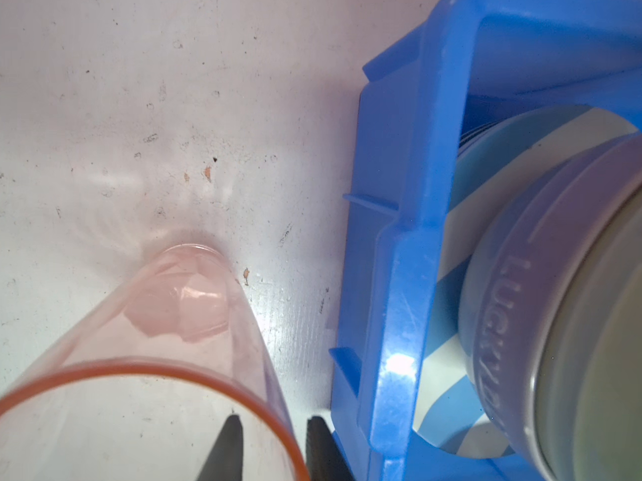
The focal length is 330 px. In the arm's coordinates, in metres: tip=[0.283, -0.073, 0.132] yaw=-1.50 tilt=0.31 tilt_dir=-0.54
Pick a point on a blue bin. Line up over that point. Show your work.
Blue bin: at (394, 316)
Where the gripper would land: (236, 289)
Gap right in the image: about 0.052 m
Gap up in the image: about 0.019 m, ignoring height (the point only appears below the landing spot because of the viewpoint)
Image right, in the arm's axes = (cos(yaw), sin(yaw)) = (cos(-1.50), sin(-1.50)) = (0.071, -0.997)
Image up, in the arm's axes = (-sin(yaw), cos(yaw)) = (0.997, 0.071)
Move = gap right * image right + gap up * image up = 0.052 * (0.071, -0.997) + 0.019 * (0.997, 0.071) = (0.023, -0.050) m
New position = tip + move = (0.283, -0.073) + (0.023, -0.050) = (0.306, -0.123) m
Distance to move = sqrt(0.023^2 + (-0.050)^2) = 0.055 m
Already lined up (within 0.02 m)? 0.055 >= 0.02, so no
